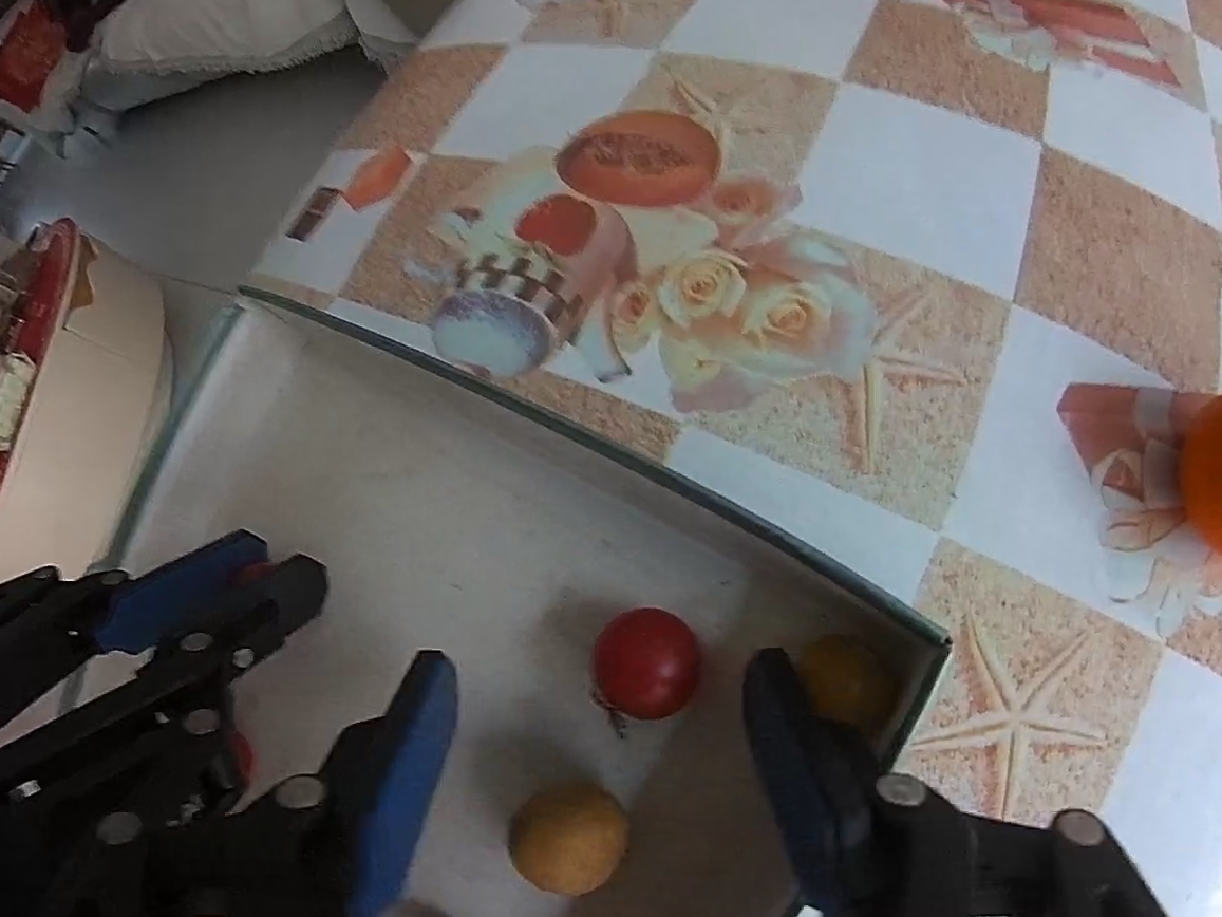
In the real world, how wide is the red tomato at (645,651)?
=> 2.1 cm
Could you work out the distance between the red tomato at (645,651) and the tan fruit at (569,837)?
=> 4.0 cm
